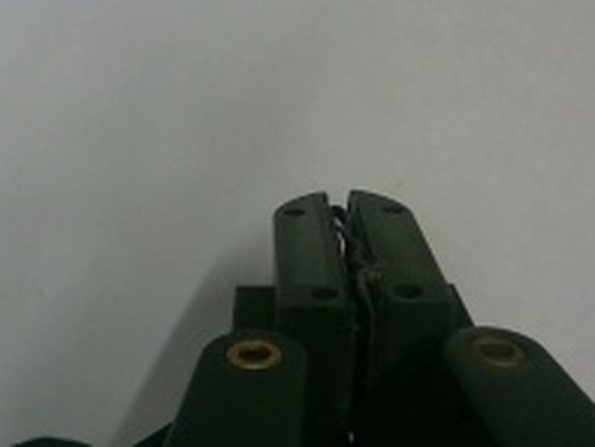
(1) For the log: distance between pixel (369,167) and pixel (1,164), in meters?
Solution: 0.073m
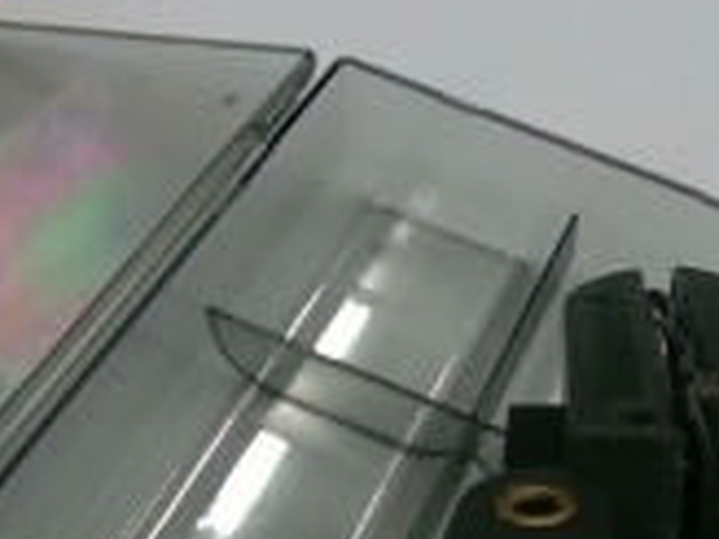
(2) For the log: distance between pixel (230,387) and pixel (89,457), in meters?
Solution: 0.035m
